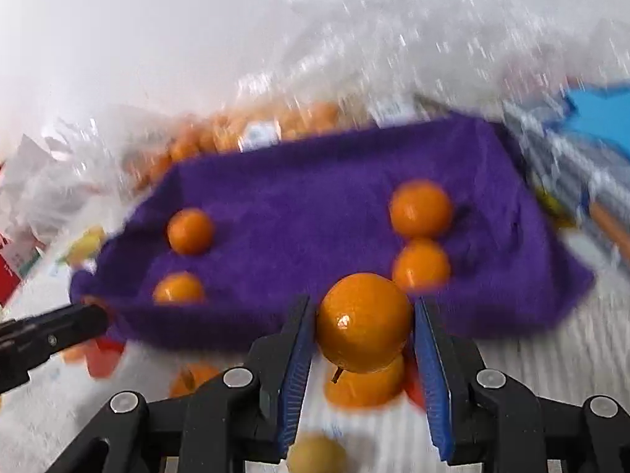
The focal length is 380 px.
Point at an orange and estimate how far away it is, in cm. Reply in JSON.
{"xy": [365, 315], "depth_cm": 10.6}
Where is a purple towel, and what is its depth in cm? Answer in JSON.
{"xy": [300, 214], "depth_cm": 31.6}
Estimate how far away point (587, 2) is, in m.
0.373
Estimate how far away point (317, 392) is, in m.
0.188
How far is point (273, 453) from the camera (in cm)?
6.7
